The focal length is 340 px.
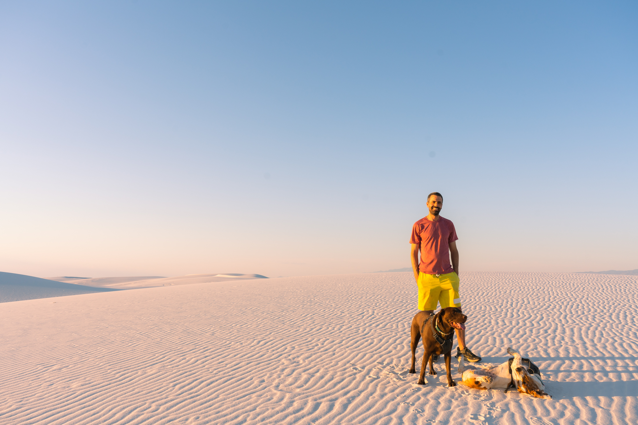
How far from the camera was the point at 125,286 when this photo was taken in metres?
44.2

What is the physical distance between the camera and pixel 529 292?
1466cm

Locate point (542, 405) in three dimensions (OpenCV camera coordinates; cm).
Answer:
(255, 221, 387)

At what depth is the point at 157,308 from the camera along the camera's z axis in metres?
13.4

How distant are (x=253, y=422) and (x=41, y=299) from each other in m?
22.1

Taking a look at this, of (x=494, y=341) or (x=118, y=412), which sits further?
(x=494, y=341)

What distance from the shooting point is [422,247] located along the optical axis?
5.14 metres

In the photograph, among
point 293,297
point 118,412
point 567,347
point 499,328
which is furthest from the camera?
point 293,297

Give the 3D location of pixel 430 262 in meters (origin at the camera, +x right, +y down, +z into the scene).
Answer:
(1.64, 0.73, 4.98)

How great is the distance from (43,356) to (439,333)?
8147mm

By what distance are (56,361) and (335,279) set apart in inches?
715

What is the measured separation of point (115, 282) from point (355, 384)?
60665 millimetres

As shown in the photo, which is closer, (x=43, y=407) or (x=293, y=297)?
(x=43, y=407)

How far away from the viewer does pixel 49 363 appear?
673 cm

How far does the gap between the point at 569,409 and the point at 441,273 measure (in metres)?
2.02

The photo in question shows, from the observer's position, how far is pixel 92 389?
16.8 ft

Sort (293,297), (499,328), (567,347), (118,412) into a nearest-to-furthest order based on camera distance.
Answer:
(118,412) < (567,347) < (499,328) < (293,297)

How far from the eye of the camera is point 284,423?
12.3 ft

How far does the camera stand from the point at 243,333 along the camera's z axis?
8516mm

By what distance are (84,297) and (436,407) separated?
2093 centimetres

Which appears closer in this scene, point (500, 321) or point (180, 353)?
point (180, 353)

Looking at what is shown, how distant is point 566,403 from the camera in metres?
3.92

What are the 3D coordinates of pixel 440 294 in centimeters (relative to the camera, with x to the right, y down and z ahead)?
(180, 122, 505)
